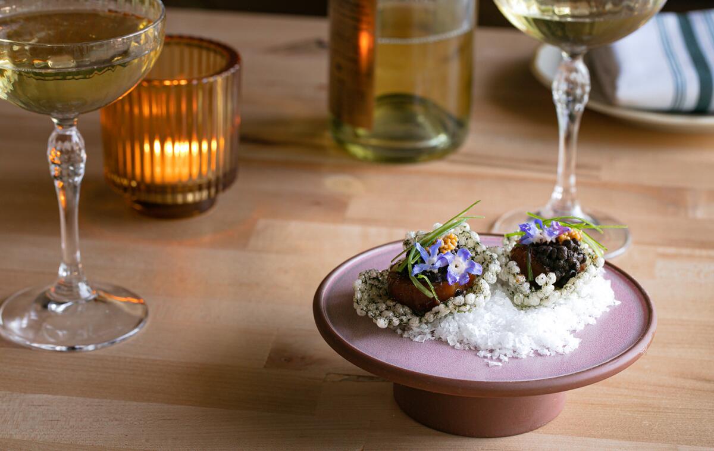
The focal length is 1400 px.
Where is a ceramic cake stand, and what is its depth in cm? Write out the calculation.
Pixel: (467, 374)
Opposite edges: (329, 345), (632, 362)
Size in pixels = √((632 - 329)² + (362 - 345)²) = 303 px
Physical size ≈ 13.5 cm
Distance from the camera = focal length · physical size / size in pixels = 1400 · 13.5 / 303 = 62.4 cm
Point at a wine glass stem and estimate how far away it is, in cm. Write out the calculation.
Pixel: (68, 206)
Opposite edges: (65, 118), (71, 301)
Size in pixels = √((71 - 65)² + (301 - 118)²) = 183 px
Physical size ≈ 9.4 cm
Distance from the camera = focal length · physical size / size in pixels = 1400 · 9.4 / 183 = 71.9 cm
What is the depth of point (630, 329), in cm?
63.1
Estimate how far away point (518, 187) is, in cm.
88.8
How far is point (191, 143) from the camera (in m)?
0.82
